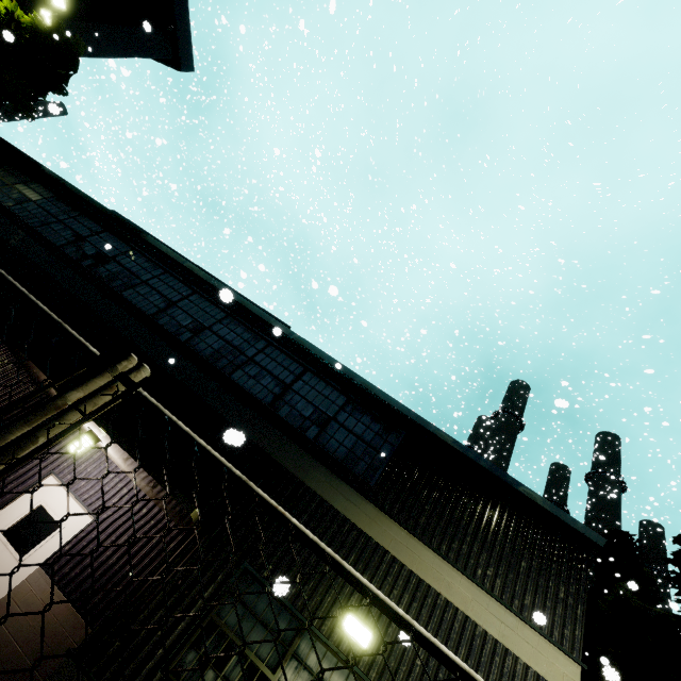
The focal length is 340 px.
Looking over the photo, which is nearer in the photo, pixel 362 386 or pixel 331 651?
pixel 331 651

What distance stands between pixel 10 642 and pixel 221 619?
3.90 meters

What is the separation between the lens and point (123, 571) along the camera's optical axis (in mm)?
6465

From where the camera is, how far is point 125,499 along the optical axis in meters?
7.27

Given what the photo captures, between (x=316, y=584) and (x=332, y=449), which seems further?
(x=332, y=449)

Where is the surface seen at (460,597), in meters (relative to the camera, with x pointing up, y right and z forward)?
(-4.16, 1.94, 5.51)

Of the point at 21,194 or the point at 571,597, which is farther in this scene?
the point at 21,194

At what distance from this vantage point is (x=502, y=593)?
18.6ft

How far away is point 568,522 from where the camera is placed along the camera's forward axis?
660 cm

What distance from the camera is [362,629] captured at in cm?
486

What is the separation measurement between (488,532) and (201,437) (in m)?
5.65

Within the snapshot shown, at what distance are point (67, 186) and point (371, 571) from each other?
14.0 metres

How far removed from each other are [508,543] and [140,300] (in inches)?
384

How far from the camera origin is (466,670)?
37.0 inches

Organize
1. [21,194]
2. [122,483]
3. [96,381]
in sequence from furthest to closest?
[21,194] → [122,483] → [96,381]

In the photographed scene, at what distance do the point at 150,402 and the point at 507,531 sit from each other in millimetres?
7190

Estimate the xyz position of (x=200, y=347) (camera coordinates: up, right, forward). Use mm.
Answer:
(-164, -3320, 8078)

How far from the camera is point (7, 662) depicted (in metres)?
5.43

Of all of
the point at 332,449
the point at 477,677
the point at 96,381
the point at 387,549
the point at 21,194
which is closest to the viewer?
the point at 477,677

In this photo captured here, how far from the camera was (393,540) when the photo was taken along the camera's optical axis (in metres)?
5.90

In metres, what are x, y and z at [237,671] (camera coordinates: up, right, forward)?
(-4.43, -1.37, 4.55)

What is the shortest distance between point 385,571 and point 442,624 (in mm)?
1057

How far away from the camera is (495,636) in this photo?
17.2 feet
